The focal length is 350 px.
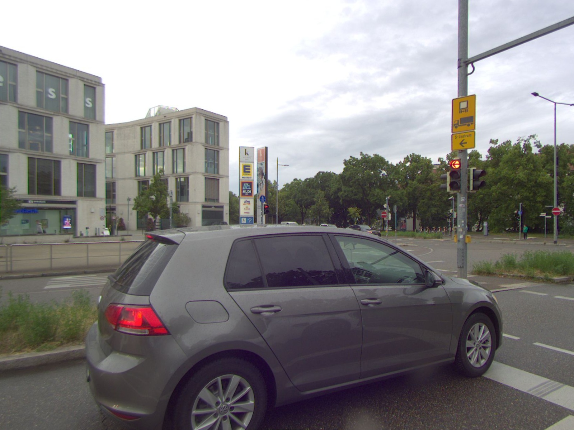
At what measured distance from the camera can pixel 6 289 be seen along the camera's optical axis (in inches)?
347

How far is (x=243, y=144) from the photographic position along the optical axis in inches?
1550

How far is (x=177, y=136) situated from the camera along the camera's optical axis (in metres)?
50.2

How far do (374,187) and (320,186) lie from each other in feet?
53.9

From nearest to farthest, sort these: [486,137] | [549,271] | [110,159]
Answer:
[486,137]
[549,271]
[110,159]

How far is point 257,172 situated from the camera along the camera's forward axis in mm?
40307

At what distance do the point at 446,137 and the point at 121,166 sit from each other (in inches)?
2205

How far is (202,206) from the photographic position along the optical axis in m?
49.4

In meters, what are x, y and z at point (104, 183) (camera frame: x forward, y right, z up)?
(57.92, -29.77, 4.97)

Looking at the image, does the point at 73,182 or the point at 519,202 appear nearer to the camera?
the point at 73,182

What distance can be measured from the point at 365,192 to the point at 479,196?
18.7 metres

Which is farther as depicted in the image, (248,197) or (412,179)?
(412,179)

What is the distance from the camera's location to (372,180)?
61333 millimetres

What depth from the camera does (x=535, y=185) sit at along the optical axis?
151 ft

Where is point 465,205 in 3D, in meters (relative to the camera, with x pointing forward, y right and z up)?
(53.37, 27.03, 1.45)

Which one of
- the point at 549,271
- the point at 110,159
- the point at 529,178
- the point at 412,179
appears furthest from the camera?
the point at 412,179

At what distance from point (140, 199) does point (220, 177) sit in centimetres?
3124

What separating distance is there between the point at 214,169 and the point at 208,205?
5172 millimetres

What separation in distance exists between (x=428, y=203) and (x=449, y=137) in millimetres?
50076

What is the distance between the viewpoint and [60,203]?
1379 inches

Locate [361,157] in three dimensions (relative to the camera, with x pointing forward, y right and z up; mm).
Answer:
(61216, 13008, 9607)

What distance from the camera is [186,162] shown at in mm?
48839
